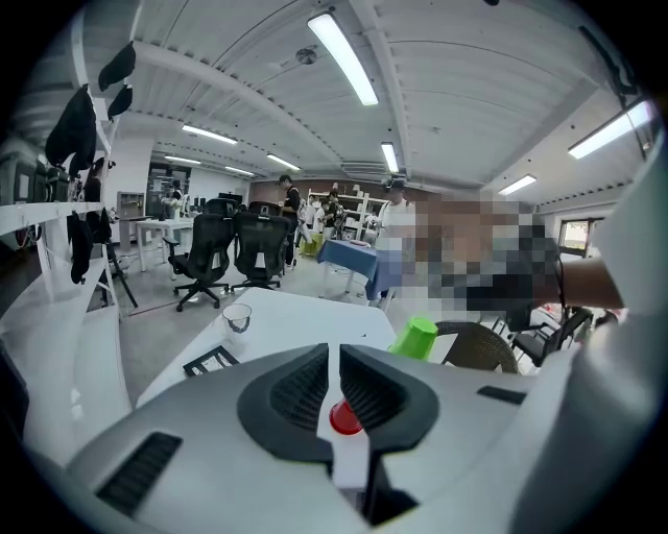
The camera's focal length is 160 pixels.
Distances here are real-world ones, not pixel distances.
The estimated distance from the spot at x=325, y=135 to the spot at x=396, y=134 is 1.50 meters.
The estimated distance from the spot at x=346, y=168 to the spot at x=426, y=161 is 2.21 meters.
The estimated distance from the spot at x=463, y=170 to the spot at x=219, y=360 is 4.66 meters.
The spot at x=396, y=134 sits 2.28 meters from the camera.
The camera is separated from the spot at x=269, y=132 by 2.87 meters.
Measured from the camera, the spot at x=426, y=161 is 2.88 meters away.
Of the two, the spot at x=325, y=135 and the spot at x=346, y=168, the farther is the spot at x=346, y=168.
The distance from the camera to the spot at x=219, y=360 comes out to 0.30 meters.
